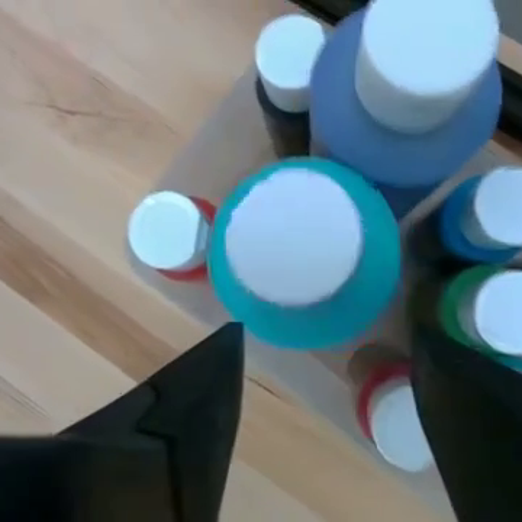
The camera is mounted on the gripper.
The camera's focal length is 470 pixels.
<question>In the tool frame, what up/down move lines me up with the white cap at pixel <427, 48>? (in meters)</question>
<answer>0.063 m up.</answer>
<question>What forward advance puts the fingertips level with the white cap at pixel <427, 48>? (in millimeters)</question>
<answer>6 mm.</answer>
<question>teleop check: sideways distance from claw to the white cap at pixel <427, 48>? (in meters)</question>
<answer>0.018 m right.</answer>
